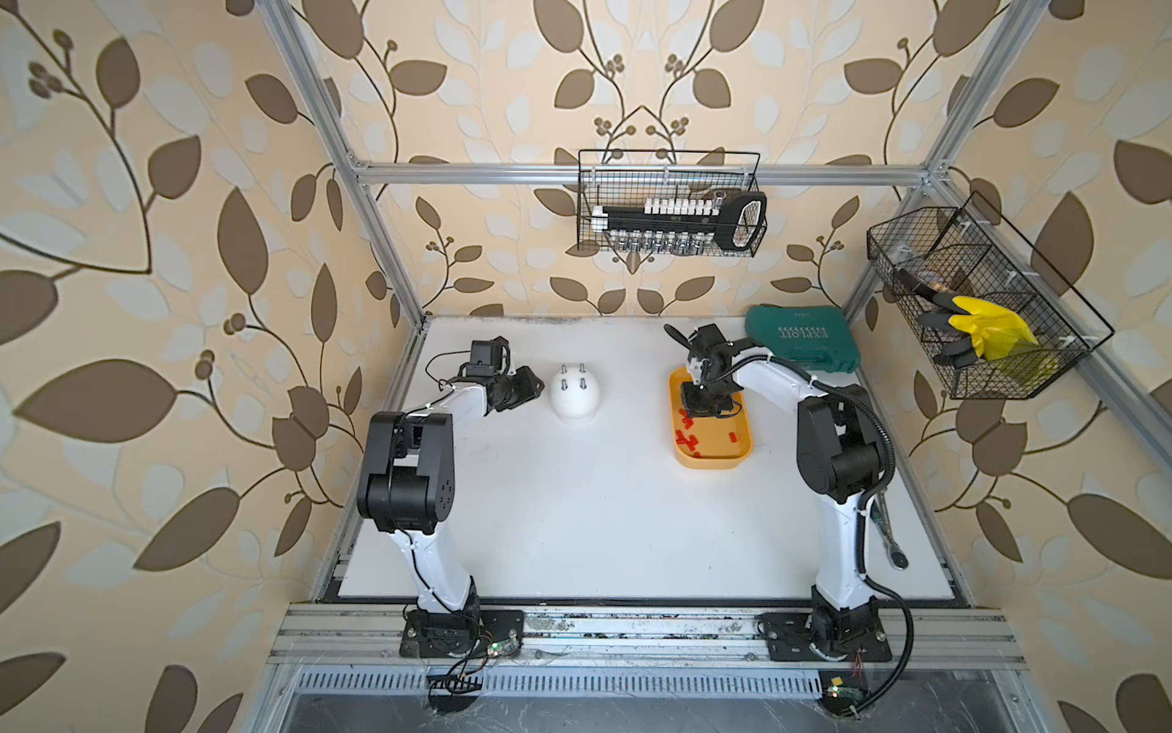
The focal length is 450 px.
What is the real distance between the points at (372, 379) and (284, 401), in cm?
23.0
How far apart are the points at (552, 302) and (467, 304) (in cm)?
23.6
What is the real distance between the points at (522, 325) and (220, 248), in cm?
67.1
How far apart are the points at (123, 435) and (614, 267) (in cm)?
91.1
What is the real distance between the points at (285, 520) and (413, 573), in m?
0.353
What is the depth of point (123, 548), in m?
0.520
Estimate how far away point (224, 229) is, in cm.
64.2
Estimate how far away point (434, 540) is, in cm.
54.3
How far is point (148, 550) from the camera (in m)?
0.541
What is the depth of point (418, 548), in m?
0.550
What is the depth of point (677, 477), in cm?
95.7
